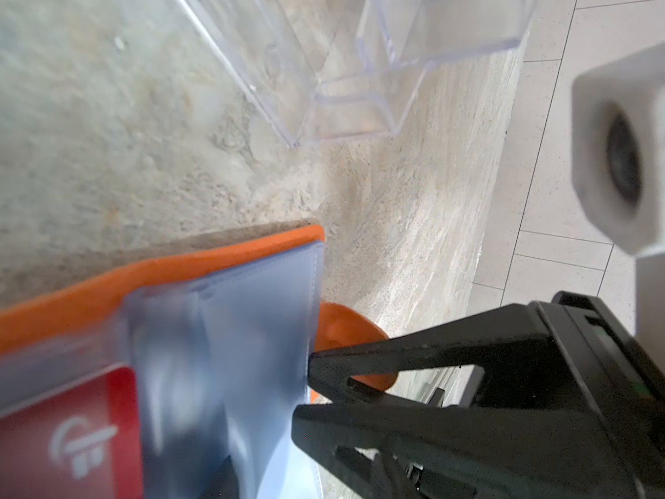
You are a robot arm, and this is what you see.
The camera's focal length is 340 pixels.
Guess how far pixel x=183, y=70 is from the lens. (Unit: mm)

The depth is 69 millimeters.

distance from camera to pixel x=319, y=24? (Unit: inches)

That's 4 inches.

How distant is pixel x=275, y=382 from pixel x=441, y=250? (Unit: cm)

24 centimeters

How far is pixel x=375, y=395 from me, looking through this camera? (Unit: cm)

Looks like 13 centimeters.

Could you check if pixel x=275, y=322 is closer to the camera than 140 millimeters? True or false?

True

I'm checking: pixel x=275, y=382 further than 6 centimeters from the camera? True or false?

True

